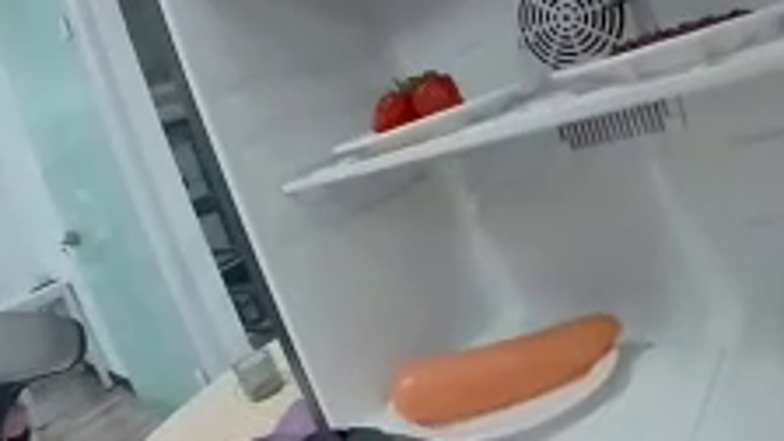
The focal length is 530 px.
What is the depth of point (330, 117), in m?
0.407
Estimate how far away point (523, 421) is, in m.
0.321
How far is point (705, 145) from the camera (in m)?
0.313
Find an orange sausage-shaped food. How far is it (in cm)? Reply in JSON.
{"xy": [484, 379], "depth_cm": 35.0}
